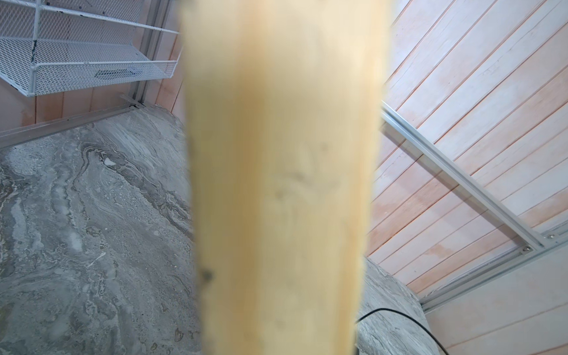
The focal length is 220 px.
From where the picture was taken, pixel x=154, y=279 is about 33.8 cm away.
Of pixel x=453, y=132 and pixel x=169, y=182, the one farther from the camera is pixel x=453, y=132.
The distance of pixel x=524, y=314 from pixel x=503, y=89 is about 57.0 cm.
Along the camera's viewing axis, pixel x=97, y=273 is 29.7 cm out.
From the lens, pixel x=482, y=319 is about 70.9 cm away.
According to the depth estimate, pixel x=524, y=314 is 64.6 cm from the camera.
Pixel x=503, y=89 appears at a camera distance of 58.3 cm.
